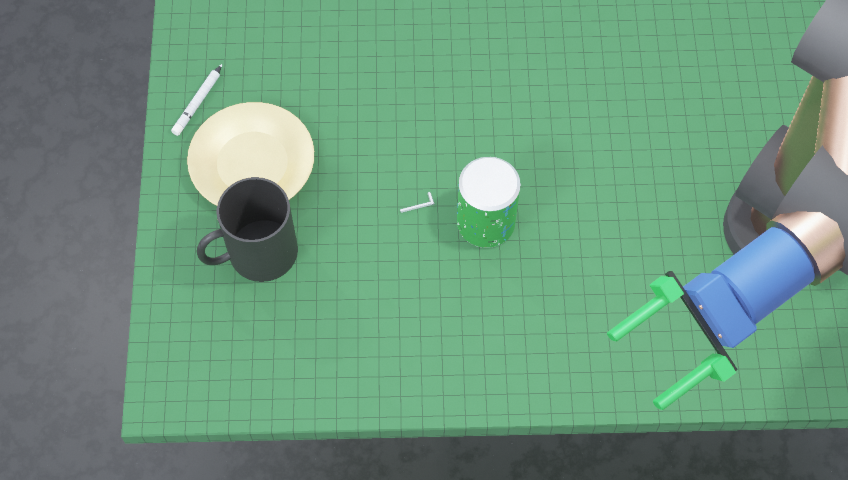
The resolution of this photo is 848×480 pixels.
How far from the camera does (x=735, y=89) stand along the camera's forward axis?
5.941 ft

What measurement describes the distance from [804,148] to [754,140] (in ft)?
1.017

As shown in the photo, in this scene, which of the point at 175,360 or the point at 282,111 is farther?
the point at 282,111

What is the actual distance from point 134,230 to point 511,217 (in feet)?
3.807

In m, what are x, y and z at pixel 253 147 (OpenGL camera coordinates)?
(-0.222, 0.121, -1.767)

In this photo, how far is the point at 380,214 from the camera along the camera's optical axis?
5.671ft

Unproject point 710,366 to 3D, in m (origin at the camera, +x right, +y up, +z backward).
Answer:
(0.277, -0.122, -1.309)

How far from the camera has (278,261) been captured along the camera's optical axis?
5.419 feet

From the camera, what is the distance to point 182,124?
5.822 feet

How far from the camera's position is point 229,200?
5.365 ft

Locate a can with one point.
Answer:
[487,201]

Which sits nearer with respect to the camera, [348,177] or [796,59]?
[796,59]

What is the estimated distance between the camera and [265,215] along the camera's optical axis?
1708 mm

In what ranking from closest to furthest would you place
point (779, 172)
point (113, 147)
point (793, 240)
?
1. point (793, 240)
2. point (779, 172)
3. point (113, 147)

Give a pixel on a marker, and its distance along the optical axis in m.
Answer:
(196, 101), 1.789 m

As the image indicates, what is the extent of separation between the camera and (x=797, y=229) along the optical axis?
4.273ft

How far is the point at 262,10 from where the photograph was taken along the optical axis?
186.7 centimetres

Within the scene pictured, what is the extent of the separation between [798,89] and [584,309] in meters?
0.440

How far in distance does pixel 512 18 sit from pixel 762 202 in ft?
1.526
